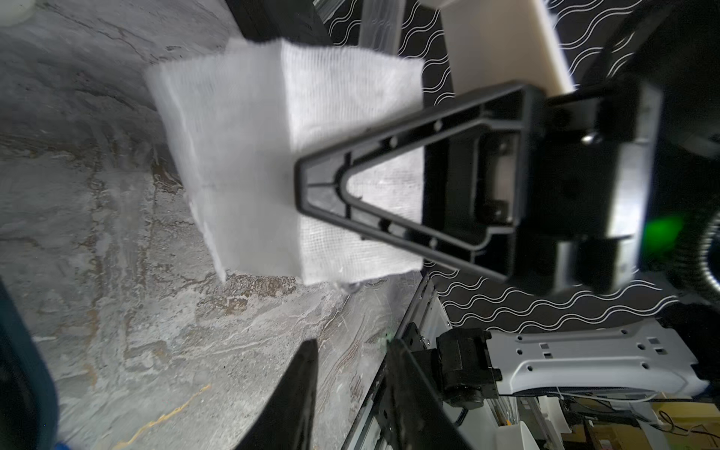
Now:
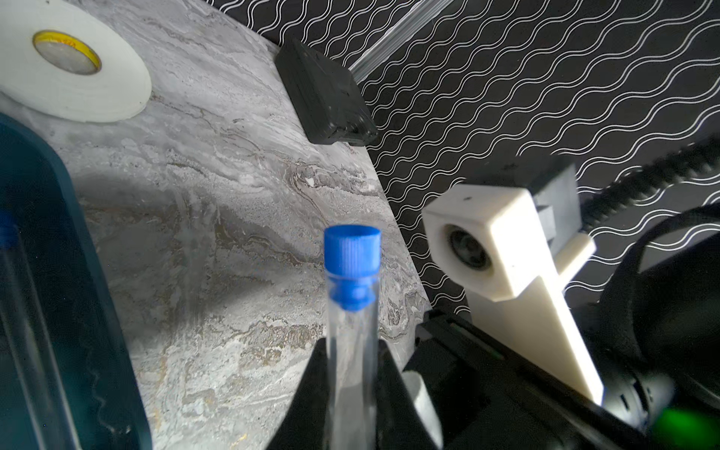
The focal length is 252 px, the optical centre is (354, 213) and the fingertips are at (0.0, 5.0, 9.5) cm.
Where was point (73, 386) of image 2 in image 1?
out of view
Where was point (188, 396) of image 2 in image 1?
[132, 350]
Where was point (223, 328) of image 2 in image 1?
[172, 278]
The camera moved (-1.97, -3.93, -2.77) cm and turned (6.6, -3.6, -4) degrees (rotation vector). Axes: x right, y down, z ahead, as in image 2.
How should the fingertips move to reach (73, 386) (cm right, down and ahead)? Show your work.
Match in image 1: out of view, so can't triangulate
Depth ≈ 16.1 cm
Right of the camera ≈ -17.9 cm
Down from the camera ≈ 10.4 cm
Offset = (right, down, depth) − fingertips = (-17.9, 10.4, 16.1) − (0.0, 5.0, 9.5) = (-17.9, 5.4, 6.6) cm
Would closing now pinch that exact spot? no
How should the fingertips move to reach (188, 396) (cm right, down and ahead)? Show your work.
Match in image 1: (132, 350)
Lens distortion: small
Without the rotation = (132, 350) rotated by (-6.6, 3.6, 4) degrees = (135, 365)
Shift in x = 135 − 188 = -53 px
Pixels from centre = 135 − 354 = -219 px
Depth = (focal length × move right − pixels from centre × move ahead) / shift = (252 × (-1.97) − (-219) × (-2.77)) / (-53) = (-496.44 − 606.63) / (-53) = -1103.07 / (-53) = 20.8 cm
Right of the camera ≈ -13.7 cm
Down from the camera ≈ 14.2 cm
Offset = (right, down, depth) − fingertips = (-13.7, 14.2, 20.8) − (0.0, 5.0, 9.5) = (-13.7, 9.2, 11.3) cm
Would closing now pinch that exact spot? no
